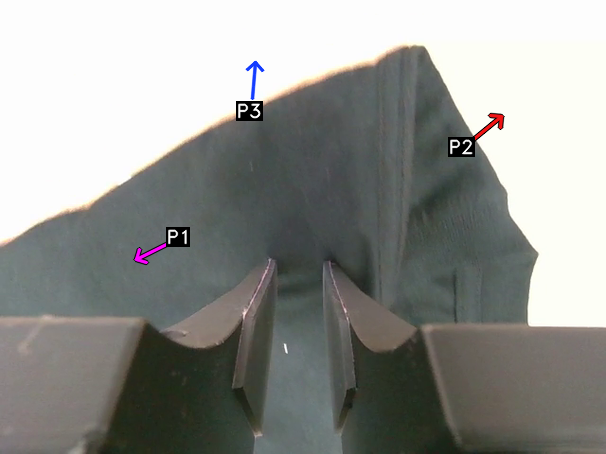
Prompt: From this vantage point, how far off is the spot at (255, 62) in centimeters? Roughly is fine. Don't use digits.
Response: thirteen centimetres

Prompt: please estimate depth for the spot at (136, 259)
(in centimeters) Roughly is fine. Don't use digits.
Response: seventeen centimetres

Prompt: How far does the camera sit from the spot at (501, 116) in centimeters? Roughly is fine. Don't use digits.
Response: thirteen centimetres

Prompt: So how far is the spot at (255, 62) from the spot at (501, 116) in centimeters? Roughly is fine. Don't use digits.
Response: nine centimetres

